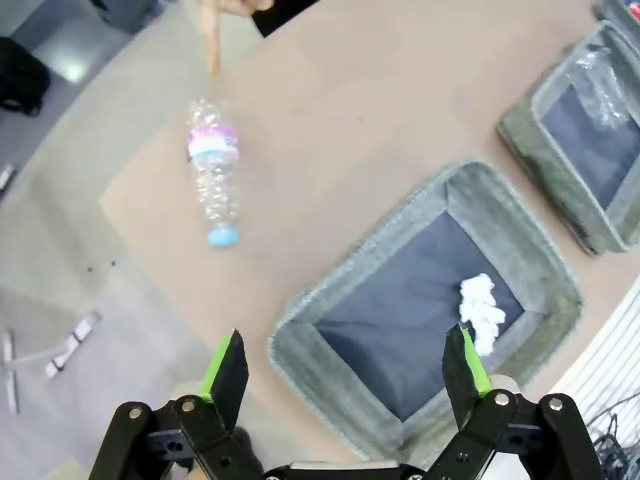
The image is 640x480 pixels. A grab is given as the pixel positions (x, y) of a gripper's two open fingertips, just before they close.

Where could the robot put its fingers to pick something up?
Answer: [[184, 158], [250, 162]]

